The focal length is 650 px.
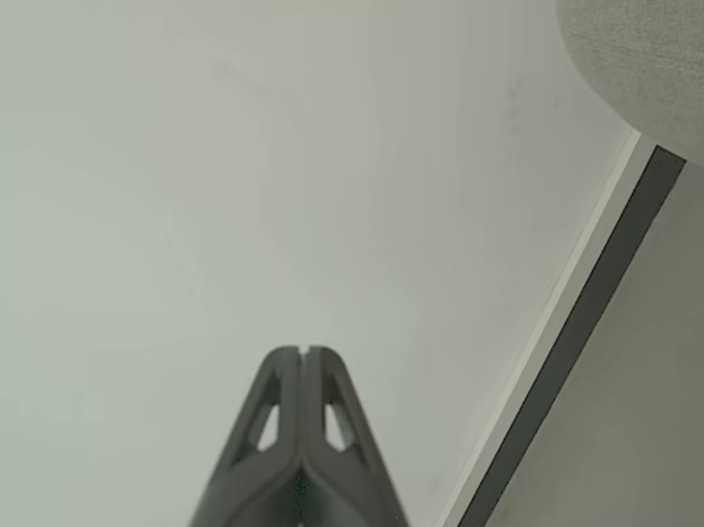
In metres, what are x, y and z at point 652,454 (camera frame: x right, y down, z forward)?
(0.306, 0.196, 0.657)

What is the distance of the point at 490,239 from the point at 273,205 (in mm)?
241

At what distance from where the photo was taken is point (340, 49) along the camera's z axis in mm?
609

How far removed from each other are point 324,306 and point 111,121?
290 mm

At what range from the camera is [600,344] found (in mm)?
774

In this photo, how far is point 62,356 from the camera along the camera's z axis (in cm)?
68.4

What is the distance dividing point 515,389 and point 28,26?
25.66 inches

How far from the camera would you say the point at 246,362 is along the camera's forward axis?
2.374 ft

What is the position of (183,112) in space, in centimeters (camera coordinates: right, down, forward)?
(-16.3, -14.3, 60.6)

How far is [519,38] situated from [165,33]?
13.00 inches

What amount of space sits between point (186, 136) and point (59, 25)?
141 millimetres

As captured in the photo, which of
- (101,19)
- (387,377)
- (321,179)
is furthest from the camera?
(387,377)

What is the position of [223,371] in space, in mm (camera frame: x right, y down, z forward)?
(-154, 124, 723)

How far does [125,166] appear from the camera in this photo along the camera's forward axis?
61.6 cm

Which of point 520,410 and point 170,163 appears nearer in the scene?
point 170,163

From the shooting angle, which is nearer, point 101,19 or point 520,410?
point 101,19

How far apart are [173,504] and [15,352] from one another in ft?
0.915

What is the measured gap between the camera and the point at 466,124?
65.9 cm

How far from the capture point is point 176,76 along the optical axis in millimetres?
594

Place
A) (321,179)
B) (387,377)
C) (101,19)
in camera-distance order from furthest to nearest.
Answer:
(387,377) → (321,179) → (101,19)

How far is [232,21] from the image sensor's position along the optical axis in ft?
1.915

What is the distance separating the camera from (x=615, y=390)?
73.1cm

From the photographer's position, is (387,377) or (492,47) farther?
(387,377)
